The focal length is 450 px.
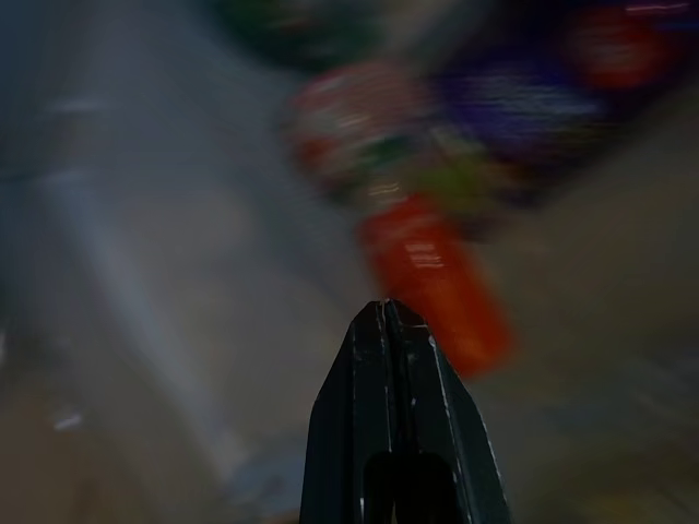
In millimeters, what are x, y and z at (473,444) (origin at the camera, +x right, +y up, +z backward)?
(19, -29, -71)

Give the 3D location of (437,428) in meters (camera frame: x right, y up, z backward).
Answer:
(0.013, -0.026, -0.069)

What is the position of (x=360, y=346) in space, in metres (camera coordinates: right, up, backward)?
(0.001, -0.016, -0.084)

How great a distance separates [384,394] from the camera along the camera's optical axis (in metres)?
0.074

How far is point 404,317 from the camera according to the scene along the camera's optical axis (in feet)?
0.307

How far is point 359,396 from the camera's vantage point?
74 mm

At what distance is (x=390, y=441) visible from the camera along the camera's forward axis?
68 mm

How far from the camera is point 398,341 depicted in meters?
0.086

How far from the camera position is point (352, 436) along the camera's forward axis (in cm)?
6.9

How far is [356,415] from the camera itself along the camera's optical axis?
7.1 cm

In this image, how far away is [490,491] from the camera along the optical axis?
65mm

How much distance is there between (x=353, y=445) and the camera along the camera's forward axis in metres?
0.068
